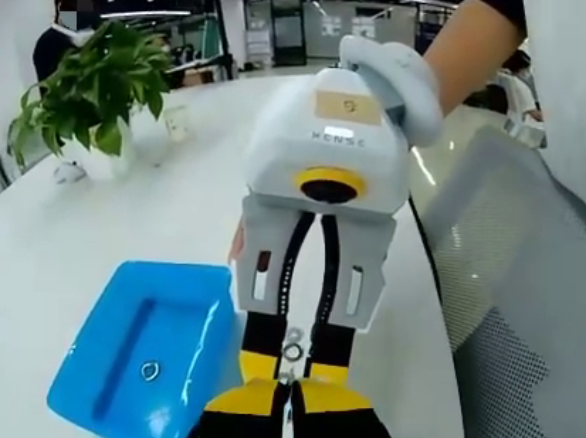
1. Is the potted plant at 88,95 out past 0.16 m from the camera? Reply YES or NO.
YES
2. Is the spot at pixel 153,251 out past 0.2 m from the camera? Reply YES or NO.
YES
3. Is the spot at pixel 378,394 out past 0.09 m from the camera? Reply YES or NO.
YES
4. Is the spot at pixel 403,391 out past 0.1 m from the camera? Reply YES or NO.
YES
